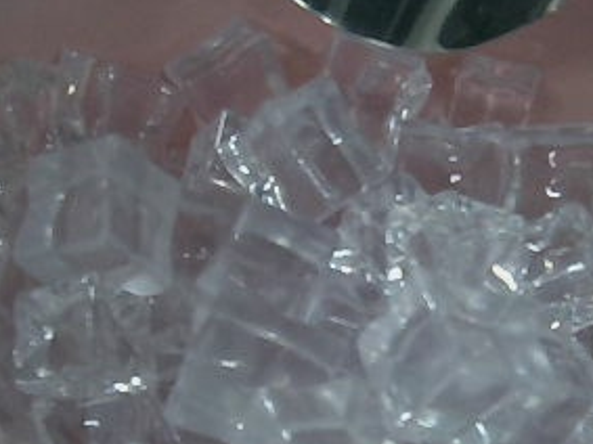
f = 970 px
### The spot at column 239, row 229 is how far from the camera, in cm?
18.6 centimeters.

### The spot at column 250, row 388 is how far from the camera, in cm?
16.6 centimeters.

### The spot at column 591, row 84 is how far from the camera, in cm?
22.6 centimeters.

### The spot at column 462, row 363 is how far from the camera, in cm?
16.6 centimeters.

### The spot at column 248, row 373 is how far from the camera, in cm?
16.8 centimeters.

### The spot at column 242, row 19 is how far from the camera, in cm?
22.1 centimeters.

